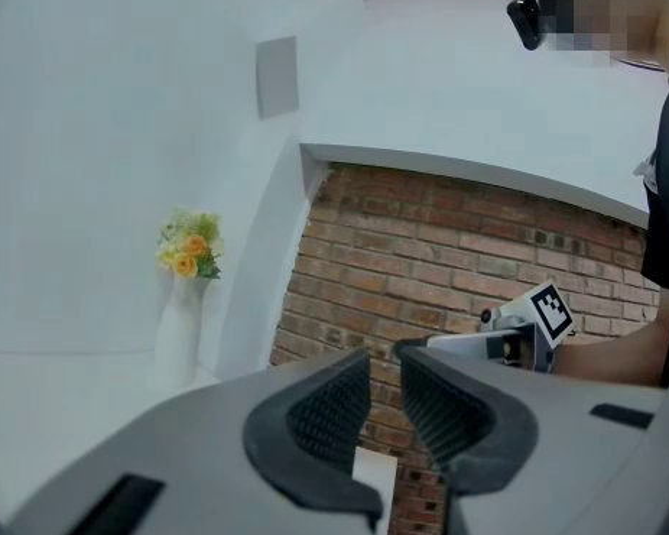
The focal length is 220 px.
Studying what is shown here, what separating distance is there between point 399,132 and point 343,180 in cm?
25.3

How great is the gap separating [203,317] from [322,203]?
1.554ft

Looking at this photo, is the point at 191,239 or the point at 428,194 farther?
the point at 428,194

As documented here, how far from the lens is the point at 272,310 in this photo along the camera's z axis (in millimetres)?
665

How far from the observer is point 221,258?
0.54m

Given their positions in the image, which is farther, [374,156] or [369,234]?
[369,234]

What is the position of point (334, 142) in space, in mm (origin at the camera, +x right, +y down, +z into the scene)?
(-11, -342, 549)

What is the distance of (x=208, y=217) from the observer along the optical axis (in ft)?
1.29

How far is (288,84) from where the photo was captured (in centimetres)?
49.9

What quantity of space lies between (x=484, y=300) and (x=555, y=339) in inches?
14.97

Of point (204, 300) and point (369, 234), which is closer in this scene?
point (204, 300)

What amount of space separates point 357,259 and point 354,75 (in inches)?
23.13

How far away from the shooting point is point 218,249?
0.42m

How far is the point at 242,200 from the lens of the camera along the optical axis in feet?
1.80

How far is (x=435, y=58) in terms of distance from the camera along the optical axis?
19.17 inches

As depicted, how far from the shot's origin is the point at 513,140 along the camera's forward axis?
1.244 feet

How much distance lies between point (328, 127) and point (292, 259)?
405 millimetres

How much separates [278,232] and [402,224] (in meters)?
0.36

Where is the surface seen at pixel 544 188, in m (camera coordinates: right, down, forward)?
(0.540, -0.203, 0.382)

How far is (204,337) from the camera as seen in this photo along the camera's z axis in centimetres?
52.3

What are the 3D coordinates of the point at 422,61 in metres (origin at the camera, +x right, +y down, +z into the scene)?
(0.255, -0.685, 0.500)
